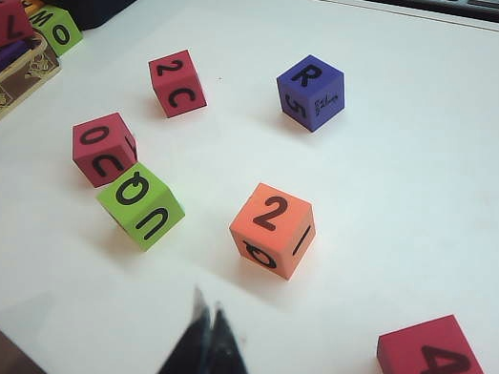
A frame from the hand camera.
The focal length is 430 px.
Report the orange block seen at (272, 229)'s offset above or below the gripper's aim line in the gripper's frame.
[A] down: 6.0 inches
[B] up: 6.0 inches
A
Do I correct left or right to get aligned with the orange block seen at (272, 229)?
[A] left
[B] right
B
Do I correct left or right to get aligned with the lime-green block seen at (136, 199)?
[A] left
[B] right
A
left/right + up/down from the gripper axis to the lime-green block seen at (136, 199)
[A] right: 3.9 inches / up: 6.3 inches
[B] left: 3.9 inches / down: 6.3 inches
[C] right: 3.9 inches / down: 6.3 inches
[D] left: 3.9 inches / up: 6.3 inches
B
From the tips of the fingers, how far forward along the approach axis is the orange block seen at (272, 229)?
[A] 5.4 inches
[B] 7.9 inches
B
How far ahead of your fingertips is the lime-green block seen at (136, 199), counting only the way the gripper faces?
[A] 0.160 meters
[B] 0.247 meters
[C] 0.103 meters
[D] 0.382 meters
B
